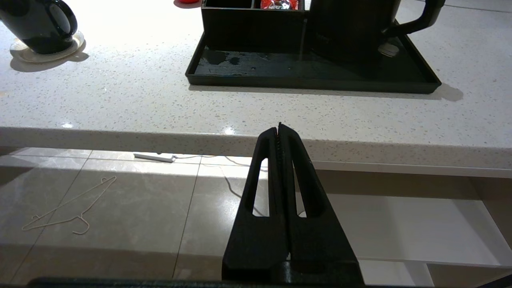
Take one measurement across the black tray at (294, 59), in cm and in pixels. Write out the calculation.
Physical span ~ 34.7 cm
Endpoints: (193, 56), (428, 65)
Span in the image = sqrt((428 - 193)**2 + (65 - 56)**2) = 235 px
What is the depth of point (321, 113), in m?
0.323
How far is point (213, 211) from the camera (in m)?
1.085
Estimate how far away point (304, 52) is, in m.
0.422
